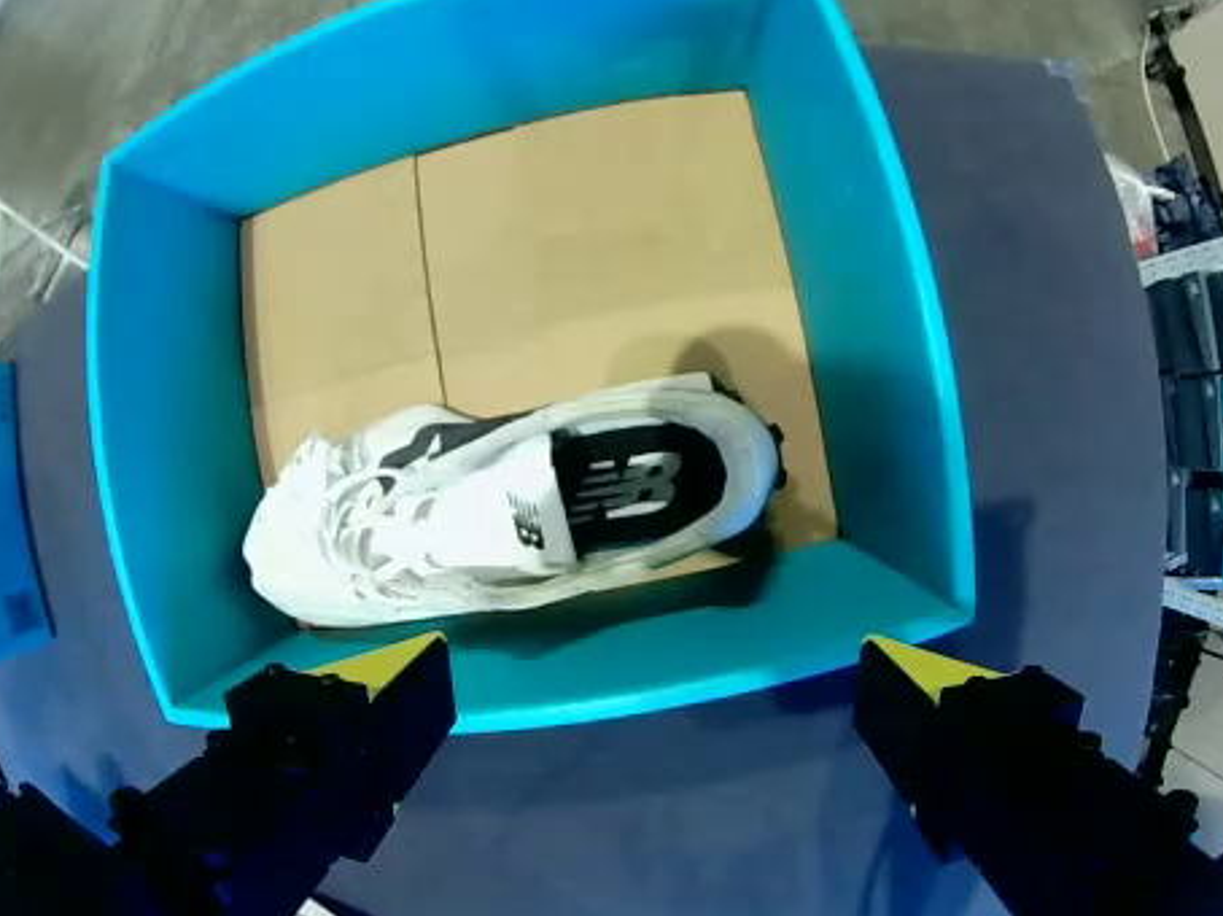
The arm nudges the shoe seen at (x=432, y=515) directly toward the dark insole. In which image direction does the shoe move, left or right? Right.
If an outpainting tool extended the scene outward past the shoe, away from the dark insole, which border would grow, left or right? Left.
